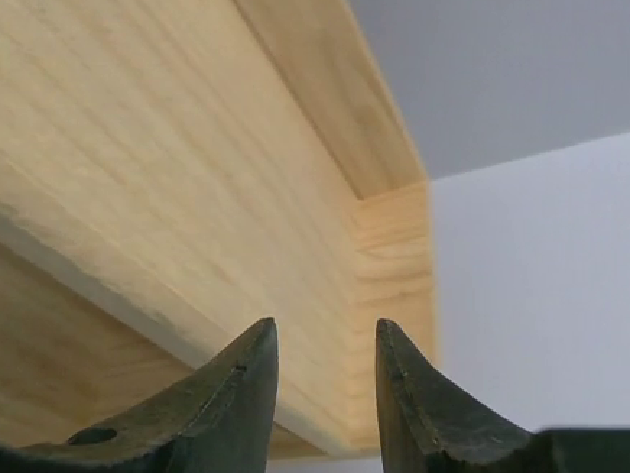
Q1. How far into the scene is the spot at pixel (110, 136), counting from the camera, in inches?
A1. 7.8in.

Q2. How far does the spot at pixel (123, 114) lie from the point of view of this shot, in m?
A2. 0.208m.

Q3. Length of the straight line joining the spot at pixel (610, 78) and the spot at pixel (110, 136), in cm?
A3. 39.6cm.

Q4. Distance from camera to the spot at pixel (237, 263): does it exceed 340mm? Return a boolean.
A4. False

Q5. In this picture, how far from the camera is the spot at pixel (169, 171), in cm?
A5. 22.5cm.

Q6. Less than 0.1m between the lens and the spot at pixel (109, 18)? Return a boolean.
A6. False

